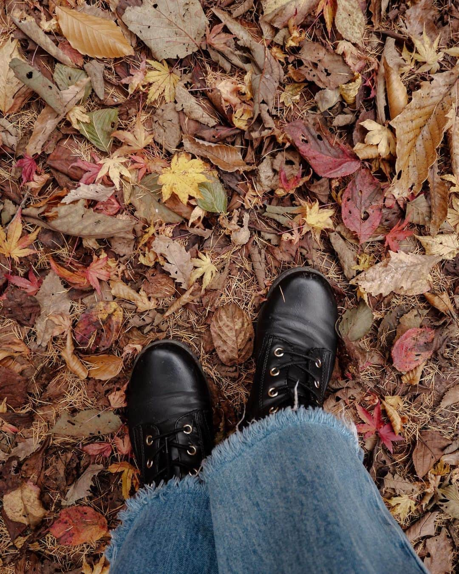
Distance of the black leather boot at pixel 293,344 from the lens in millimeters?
588
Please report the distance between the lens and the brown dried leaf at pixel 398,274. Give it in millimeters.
580
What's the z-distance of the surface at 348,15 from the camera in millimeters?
554
